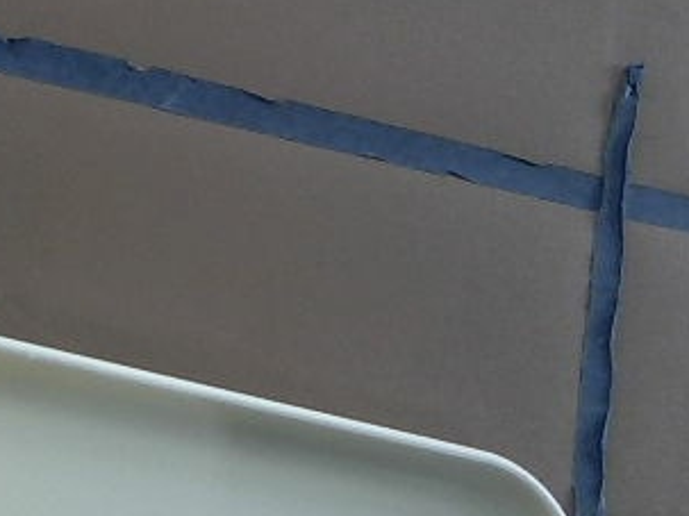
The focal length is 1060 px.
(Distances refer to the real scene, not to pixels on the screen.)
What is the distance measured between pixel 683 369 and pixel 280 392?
115 millimetres

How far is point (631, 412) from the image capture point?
0.29m

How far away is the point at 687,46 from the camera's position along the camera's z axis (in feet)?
1.01

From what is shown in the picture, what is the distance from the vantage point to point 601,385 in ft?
0.95

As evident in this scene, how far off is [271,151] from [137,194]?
0.116 ft

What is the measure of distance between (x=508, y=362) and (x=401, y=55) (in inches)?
3.26

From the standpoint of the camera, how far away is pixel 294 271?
257 millimetres

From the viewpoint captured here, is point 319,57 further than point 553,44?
No

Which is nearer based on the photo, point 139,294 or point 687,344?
point 139,294

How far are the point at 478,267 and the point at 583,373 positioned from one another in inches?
1.58

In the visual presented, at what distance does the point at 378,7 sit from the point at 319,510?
0.410 ft

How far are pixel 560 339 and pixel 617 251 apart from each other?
0.099ft

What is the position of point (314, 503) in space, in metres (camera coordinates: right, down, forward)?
(-0.007, 0.057, 0.252)

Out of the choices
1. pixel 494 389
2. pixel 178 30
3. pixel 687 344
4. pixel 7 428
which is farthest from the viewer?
pixel 687 344

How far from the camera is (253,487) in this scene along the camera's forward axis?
0.25m

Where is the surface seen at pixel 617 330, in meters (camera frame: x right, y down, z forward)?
(0.071, 0.019, 0.292)

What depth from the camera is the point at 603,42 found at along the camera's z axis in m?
0.30

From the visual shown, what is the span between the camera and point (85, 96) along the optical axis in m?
0.24

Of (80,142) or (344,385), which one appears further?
(344,385)

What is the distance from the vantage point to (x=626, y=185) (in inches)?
11.68

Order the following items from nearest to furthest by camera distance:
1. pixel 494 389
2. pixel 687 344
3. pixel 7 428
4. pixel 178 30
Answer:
pixel 7 428 → pixel 178 30 → pixel 494 389 → pixel 687 344

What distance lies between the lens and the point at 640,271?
0.972ft

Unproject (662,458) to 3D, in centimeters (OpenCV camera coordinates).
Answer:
(8.3, 5.2, 29.5)
